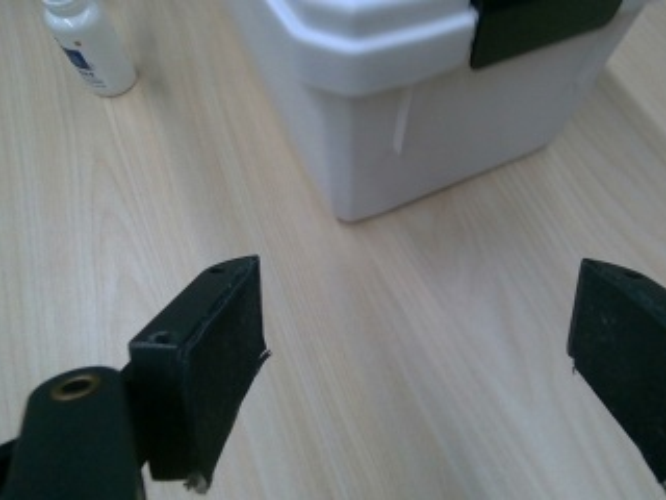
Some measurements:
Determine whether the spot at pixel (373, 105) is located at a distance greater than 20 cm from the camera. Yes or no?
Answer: no
